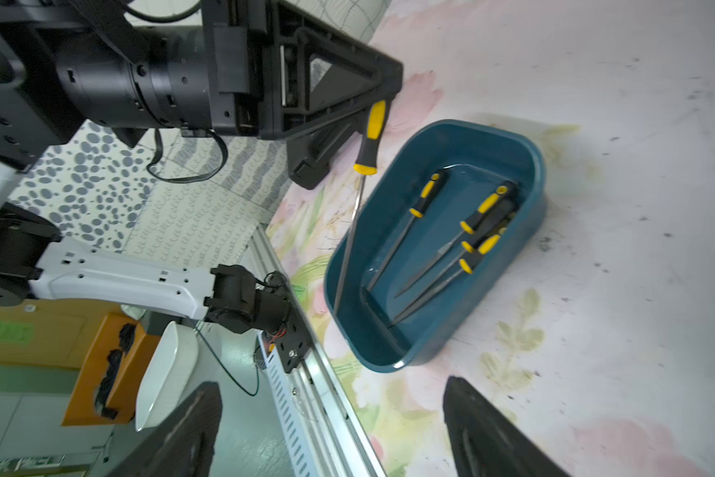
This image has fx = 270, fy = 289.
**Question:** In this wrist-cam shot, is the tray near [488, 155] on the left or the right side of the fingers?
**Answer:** Hmm, right.

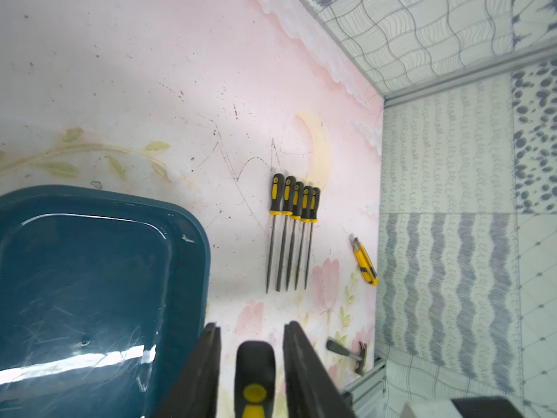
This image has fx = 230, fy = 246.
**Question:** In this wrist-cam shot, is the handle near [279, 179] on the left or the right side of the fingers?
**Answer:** Hmm, right.

